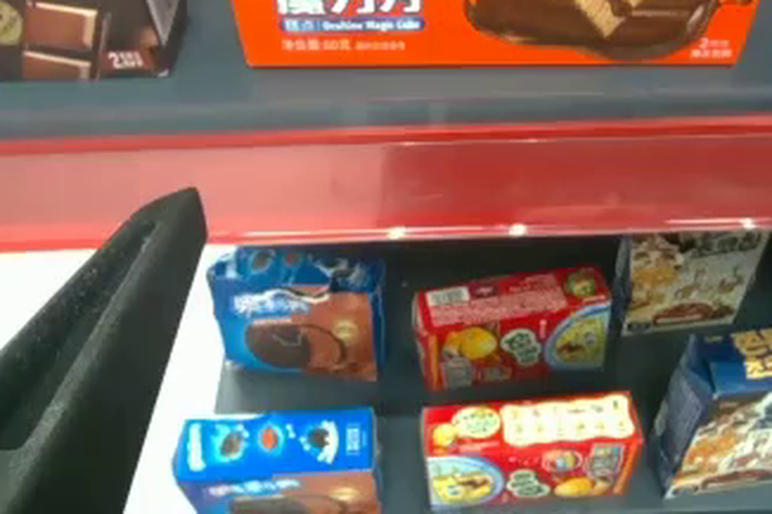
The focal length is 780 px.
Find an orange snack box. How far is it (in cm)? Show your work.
Pixel: (519, 448)
Opposite edges: (427, 459), (639, 441)
Apparent size = √((639 − 427)² + (459 − 441)²) = 213 px
Real size ≈ 11.9 cm
Distance = focal length × real size / apparent size = 780 × 11.9 / 213 = 43.6 cm
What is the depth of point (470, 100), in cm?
22.1
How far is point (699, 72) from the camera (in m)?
0.23
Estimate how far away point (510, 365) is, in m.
0.51
